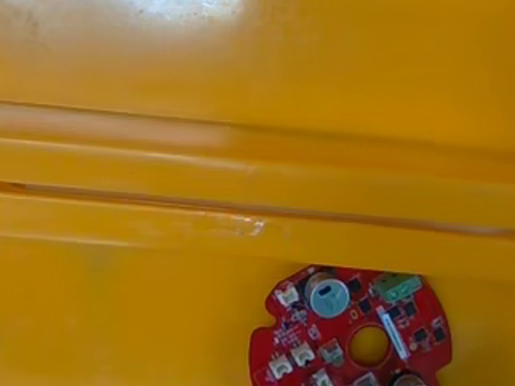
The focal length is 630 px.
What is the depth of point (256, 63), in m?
0.254
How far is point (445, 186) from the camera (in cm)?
20.3
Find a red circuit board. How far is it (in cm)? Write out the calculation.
Location: (418, 333)
Endpoints: (250, 351), (437, 370)
Size in the image = √((437 - 250)² + (370 - 351)²) = 188 px
Real size ≈ 8.6 cm
Distance from the camera = focal length × real size / size in the image = 630 × 8.6 / 188 = 28.8 cm
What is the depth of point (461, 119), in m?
0.262
